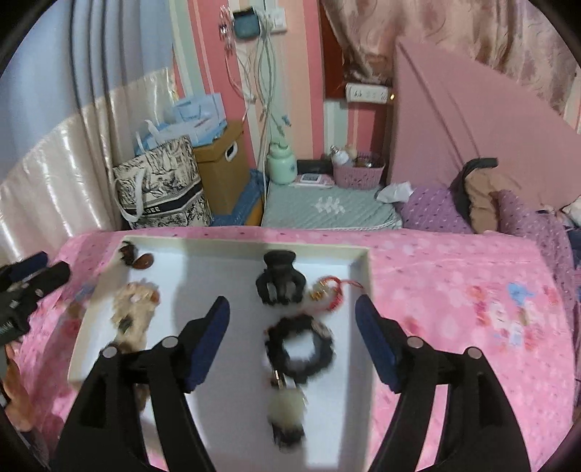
The spot at pixel (447,196) is at a depth of 67.1 cm.
In this image, the depth of the spot at pixel (414,291) is roughly 21.2 cm.
Weighing the spot at pixel (305,264) against the spot at pixel (410,66) for camera distance, the nearer is the spot at pixel (305,264).
Between the spot at pixel (278,115) and the spot at pixel (309,245), the one that lies farther from the camera is the spot at pixel (278,115).
